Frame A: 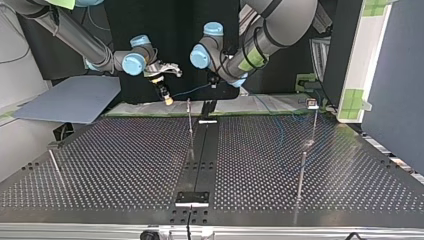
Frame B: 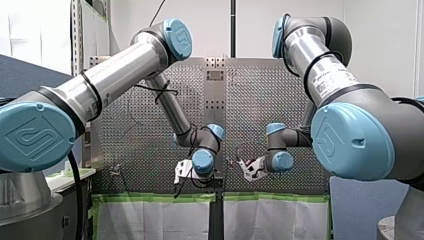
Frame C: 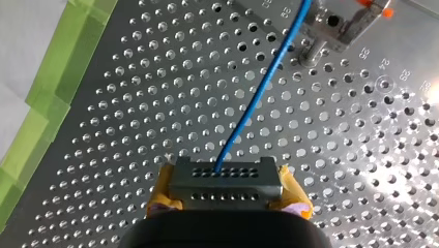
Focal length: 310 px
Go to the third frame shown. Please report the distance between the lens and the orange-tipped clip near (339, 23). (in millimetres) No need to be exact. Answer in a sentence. Relative to the camera, the orange-tipped clip near (339, 23) sits at a depth of 169mm.
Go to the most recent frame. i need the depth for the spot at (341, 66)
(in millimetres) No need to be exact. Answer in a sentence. Relative to the camera, the spot at (341, 66) sits at a depth of 286mm.
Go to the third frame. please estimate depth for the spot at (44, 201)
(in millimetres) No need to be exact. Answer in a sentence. Along the camera's viewing axis, the spot at (44, 201) is 350mm out.
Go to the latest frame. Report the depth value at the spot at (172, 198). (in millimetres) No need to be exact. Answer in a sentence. Measured from the camera, the spot at (172, 198) is 120mm away.
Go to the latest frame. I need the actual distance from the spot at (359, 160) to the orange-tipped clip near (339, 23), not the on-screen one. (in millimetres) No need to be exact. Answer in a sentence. A straight line from the spot at (359, 160) to the orange-tipped clip near (339, 23) would be 161mm long.
